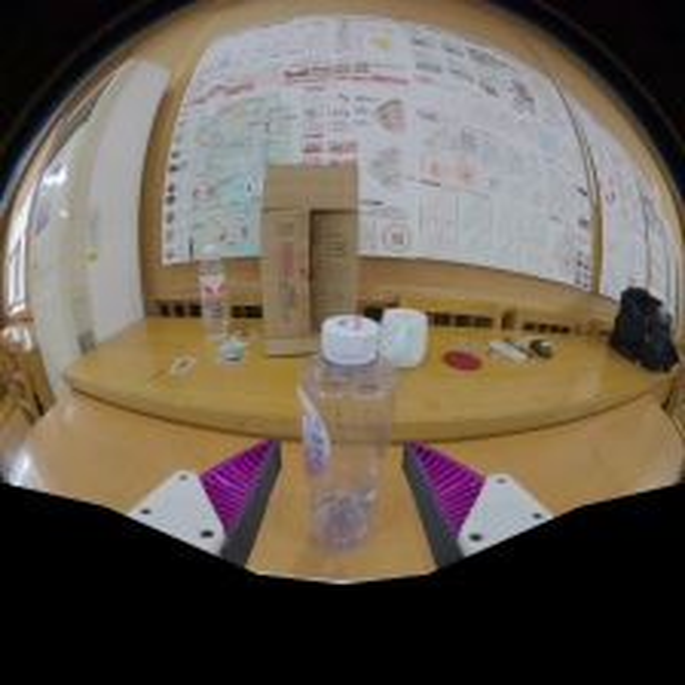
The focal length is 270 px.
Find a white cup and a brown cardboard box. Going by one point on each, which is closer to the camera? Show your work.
White cup: at (402, 331), depth ~ 46.1 cm
Brown cardboard box: at (310, 215), depth ~ 55.9 cm
Depths: 46.1 < 55.9
Closer: white cup
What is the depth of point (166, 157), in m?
0.61
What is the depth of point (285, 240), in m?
0.54
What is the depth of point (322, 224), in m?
0.58
